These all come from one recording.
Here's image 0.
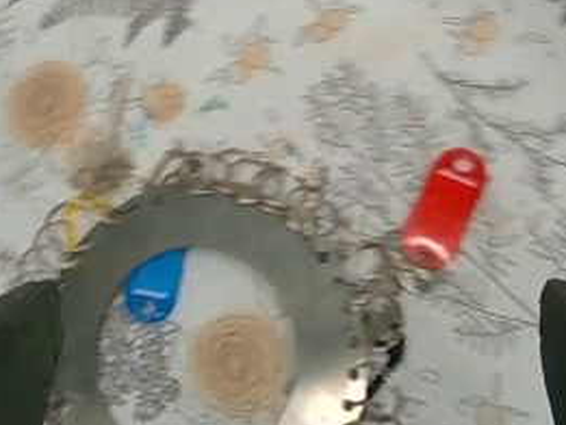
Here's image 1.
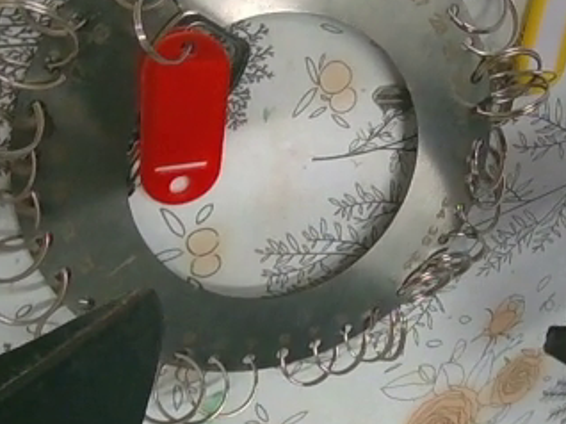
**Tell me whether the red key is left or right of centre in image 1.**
Left

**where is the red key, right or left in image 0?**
Right

